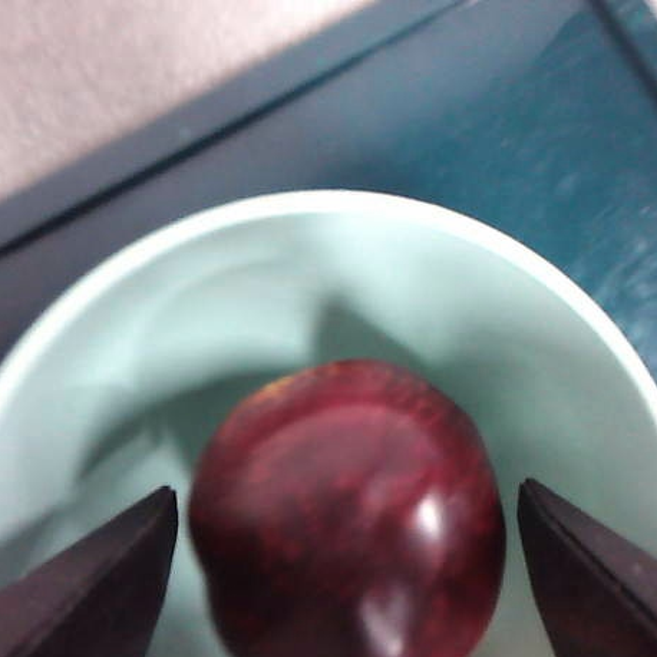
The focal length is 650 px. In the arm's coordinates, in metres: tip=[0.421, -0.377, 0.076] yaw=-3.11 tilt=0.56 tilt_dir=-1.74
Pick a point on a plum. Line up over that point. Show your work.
Plum: pixel (349, 521)
Spot straight below the gripper: (356, 501)
Offset right in the image ≈ -0.004 m
Offset up in the image ≈ -0.001 m
Image right, in the arm's axes = (cos(yaw), sin(yaw)) = (cos(-3.11), sin(-3.11)) = (-1.000, -0.032)
Image up, in the arm's axes = (-sin(yaw), cos(yaw)) = (0.032, -1.000)
Move = offset right * image right + offset up * image up = -0.004 * (-1.000, -0.032) + (-0.001) * (0.032, -1.000) = (0.004, 0.001) m
Goal = tip + move = (0.421, -0.377) + (0.004, 0.001) = (0.425, -0.376) m
Length of the move = sqrt(0.004^2 + 0.001^2) = 0.004 m
Lined up before moving (within 0.02 m)? 0.004 < 0.02, so yes
